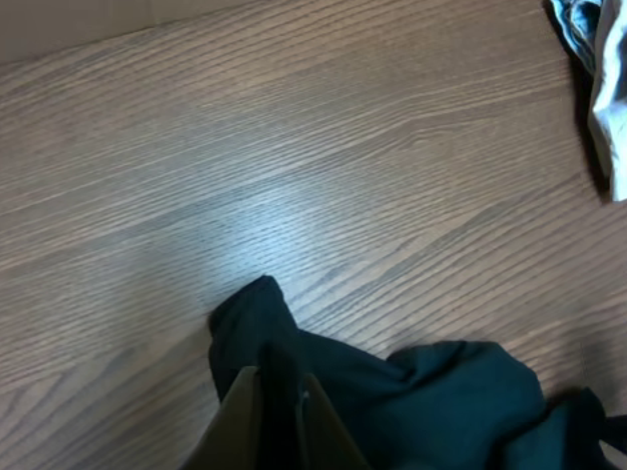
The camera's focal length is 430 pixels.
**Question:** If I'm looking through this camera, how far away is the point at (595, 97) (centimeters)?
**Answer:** 42.8 cm

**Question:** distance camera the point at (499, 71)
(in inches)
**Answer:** 17.4 in

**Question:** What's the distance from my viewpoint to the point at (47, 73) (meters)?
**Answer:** 0.347 m

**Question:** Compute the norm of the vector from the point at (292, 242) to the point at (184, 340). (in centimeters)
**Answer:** 11.9 cm

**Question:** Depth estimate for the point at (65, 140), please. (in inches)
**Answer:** 13.5 in

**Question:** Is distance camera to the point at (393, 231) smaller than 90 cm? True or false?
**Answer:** true

